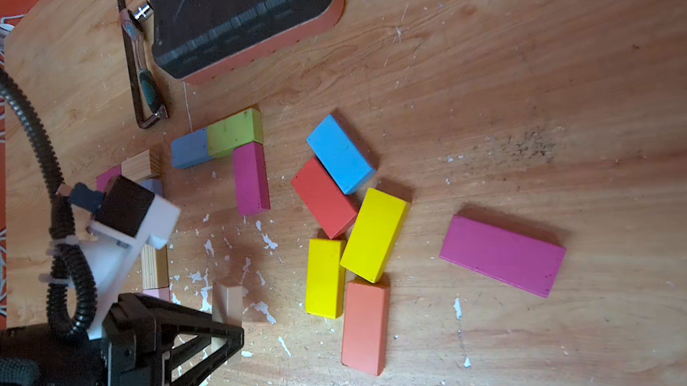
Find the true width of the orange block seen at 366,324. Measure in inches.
That'd be about 1.3 in.

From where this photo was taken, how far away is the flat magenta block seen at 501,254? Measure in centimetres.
About 19.5 cm from the camera.

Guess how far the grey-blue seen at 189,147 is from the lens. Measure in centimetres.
The grey-blue seen at 189,147 sits about 34.7 cm away.

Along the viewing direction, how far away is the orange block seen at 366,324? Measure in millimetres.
The camera is 239 mm from the orange block seen at 366,324.

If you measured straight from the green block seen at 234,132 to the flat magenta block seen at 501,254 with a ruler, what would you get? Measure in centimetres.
Roughly 24.2 cm.

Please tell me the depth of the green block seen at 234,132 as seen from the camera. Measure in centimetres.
Approximately 31.3 cm.

